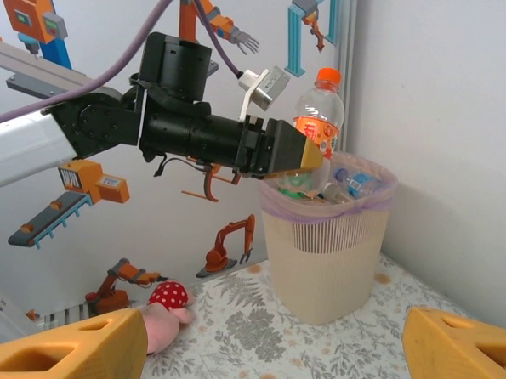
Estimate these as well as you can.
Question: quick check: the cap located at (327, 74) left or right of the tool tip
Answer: Right.

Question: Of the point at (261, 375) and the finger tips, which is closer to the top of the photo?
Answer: The finger tips.

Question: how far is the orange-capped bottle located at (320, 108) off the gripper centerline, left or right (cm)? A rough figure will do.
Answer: 6 centimetres to the right.

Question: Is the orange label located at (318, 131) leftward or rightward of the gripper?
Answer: Right.

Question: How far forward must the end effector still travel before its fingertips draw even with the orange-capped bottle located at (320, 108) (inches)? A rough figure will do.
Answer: 15 inches.

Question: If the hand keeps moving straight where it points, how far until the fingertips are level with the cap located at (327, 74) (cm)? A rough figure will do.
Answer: 38 centimetres.

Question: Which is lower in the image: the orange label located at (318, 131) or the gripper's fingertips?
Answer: The gripper's fingertips.

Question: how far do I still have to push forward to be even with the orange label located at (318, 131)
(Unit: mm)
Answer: 356 millimetres.

